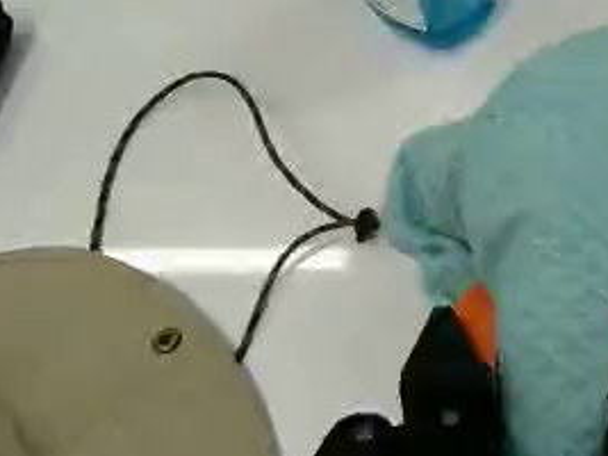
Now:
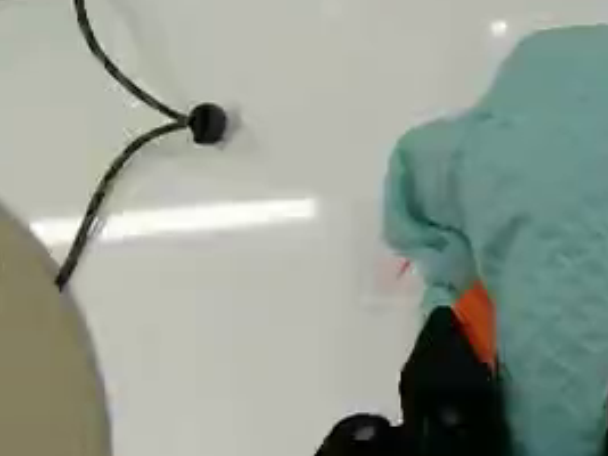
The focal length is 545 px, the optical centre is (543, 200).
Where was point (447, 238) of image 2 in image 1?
moved
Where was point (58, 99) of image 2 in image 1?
[224, 206]
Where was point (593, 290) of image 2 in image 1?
moved
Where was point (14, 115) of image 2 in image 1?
[184, 217]
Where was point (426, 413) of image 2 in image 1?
on the gripper
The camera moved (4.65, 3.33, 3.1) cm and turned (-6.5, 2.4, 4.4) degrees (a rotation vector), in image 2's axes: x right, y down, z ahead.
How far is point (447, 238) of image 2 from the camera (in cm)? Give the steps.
Match in image 1: it moved, so can't triangulate
Depth by eye: about 14.5 cm
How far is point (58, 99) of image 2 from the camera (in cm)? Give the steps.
Match in image 1: (224, 206)
Lens distortion: too large to triangulate
Depth by eye: about 26.3 cm
